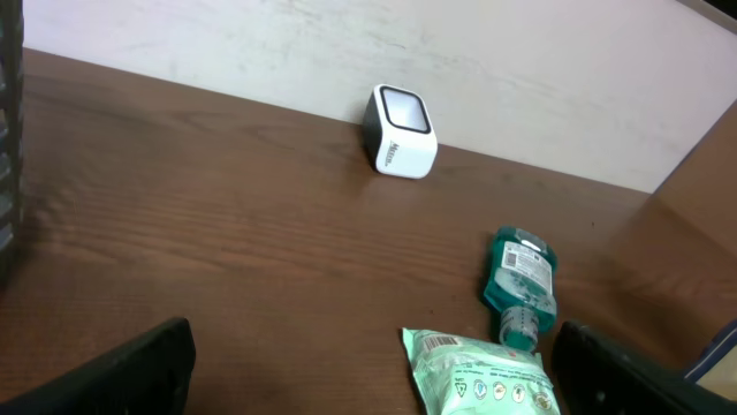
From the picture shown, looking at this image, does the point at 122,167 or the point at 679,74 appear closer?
the point at 122,167

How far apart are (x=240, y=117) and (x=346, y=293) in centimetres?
31.0

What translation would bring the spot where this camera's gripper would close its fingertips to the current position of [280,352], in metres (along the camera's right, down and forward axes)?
(-0.062, 0.066, 0.163)

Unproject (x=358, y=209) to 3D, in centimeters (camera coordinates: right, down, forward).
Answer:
(-1.5, 0.1, 43.3)

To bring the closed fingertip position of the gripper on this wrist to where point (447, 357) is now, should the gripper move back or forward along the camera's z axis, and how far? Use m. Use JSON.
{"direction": "forward", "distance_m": 0.164}

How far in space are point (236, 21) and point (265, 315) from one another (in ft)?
1.330

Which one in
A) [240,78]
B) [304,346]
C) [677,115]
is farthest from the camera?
[677,115]

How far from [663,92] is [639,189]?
0.862ft

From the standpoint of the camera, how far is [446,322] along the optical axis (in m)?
0.339

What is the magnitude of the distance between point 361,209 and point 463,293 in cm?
14.6

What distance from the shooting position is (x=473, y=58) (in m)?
0.609

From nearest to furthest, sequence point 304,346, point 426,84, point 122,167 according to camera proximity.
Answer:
1. point 304,346
2. point 122,167
3. point 426,84

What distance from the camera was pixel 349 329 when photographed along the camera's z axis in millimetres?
295

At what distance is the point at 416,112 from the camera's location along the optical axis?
1.747ft

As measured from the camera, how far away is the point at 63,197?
29.7 cm

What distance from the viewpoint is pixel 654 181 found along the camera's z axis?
36.10 inches

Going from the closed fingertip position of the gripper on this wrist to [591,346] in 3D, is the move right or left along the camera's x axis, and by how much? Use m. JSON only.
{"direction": "right", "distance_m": 0.048}

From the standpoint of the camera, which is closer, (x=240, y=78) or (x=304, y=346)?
(x=304, y=346)

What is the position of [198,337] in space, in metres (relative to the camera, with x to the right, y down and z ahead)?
(-0.114, 0.085, 0.246)

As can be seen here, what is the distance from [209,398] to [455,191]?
425mm

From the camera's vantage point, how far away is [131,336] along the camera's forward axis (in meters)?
0.231

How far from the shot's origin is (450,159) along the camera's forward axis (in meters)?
0.650

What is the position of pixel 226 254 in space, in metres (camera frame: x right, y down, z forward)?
(-0.121, 0.038, 0.310)

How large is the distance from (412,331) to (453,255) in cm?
14.0

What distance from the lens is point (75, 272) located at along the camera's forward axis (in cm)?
25.1

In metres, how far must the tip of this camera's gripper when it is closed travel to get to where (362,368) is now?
0.194

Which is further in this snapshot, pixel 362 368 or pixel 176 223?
pixel 176 223
